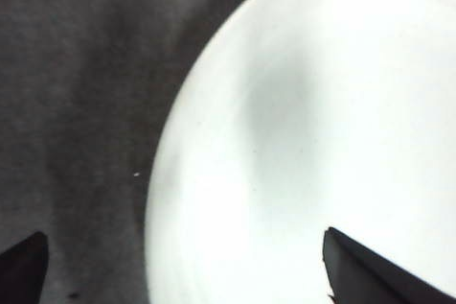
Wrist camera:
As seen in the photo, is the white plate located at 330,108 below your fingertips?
No
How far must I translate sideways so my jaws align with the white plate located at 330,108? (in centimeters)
5.6 centimeters to the right
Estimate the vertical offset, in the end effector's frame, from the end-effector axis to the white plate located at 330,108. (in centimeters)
2.1 centimeters up
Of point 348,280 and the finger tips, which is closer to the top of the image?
The finger tips
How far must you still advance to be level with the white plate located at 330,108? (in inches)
Roughly 2.4 inches
